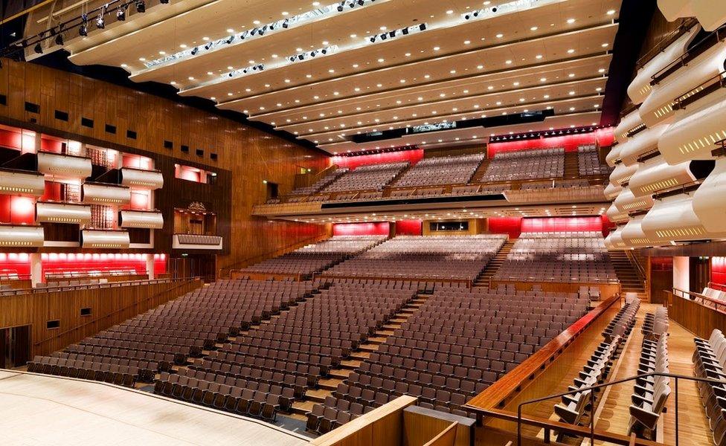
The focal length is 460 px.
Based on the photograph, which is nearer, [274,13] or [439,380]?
[439,380]

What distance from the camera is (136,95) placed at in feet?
47.9

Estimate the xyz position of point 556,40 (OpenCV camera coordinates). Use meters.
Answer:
(4.76, -4.49, 11.38)

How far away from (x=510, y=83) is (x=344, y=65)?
17.4 feet

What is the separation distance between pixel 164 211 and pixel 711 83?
14418 millimetres

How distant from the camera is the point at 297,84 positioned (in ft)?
47.8

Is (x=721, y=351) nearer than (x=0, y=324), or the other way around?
(x=721, y=351)

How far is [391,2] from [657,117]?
20.1 ft

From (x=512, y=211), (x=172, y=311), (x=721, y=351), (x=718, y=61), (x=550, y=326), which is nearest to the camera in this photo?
(x=718, y=61)

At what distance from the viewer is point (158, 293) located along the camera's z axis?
43.8ft

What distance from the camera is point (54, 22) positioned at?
35.0ft

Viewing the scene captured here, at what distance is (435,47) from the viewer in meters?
11.9

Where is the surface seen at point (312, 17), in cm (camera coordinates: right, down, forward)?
(-118, -477, 1073)

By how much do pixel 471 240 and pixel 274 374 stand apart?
12.3m

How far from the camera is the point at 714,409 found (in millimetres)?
3807

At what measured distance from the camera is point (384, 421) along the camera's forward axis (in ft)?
10.5

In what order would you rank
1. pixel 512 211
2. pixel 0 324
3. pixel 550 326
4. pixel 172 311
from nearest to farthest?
pixel 550 326 < pixel 0 324 < pixel 172 311 < pixel 512 211

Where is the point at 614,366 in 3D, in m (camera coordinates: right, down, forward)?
(3.29, 1.89, 6.06)

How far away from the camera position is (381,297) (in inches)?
447

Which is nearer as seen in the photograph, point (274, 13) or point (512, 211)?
point (274, 13)

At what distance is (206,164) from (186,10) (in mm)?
7194

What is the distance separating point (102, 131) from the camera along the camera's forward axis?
13602 millimetres

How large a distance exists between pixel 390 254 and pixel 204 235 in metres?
6.68
